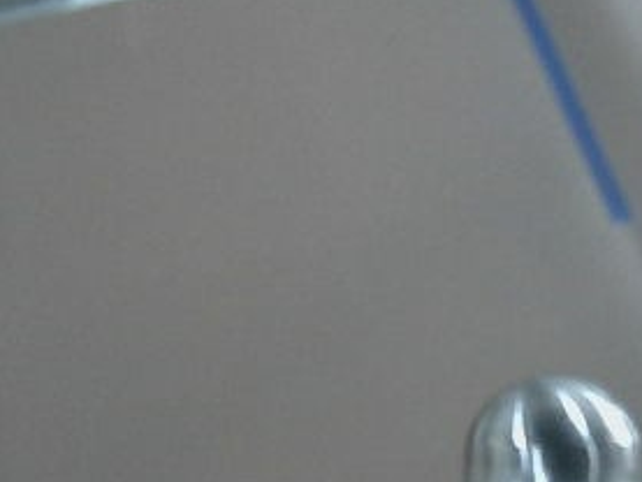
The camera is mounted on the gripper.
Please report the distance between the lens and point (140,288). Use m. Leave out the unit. 0.495
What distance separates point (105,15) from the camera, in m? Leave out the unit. 0.581
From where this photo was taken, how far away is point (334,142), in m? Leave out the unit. 0.524
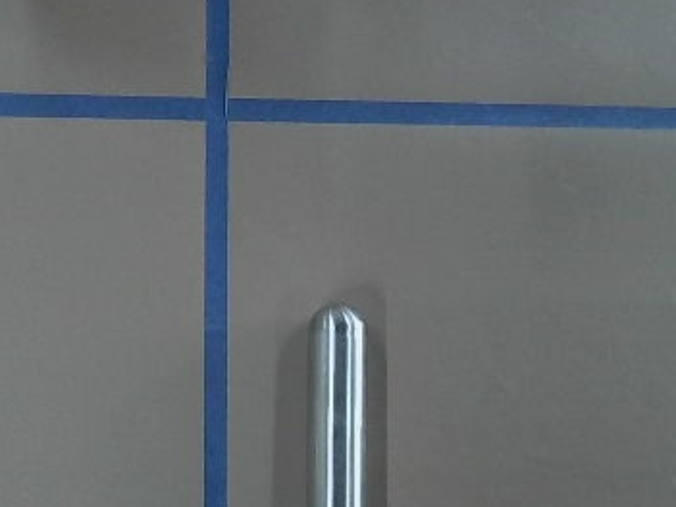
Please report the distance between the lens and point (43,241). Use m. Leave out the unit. 0.370
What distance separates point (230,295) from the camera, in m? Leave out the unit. 0.381
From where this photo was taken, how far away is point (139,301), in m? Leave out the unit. 0.374
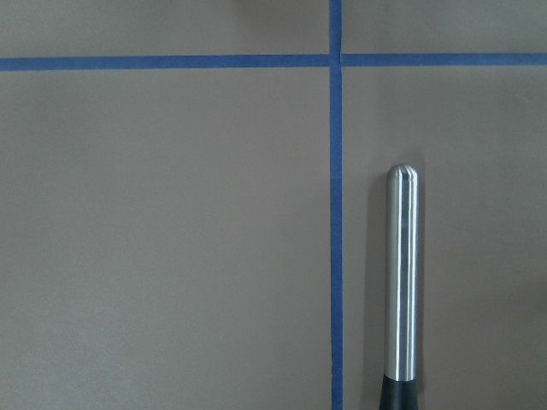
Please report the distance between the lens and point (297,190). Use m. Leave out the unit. 0.326
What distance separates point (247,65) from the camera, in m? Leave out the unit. 0.315
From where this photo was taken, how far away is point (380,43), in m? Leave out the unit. 0.317
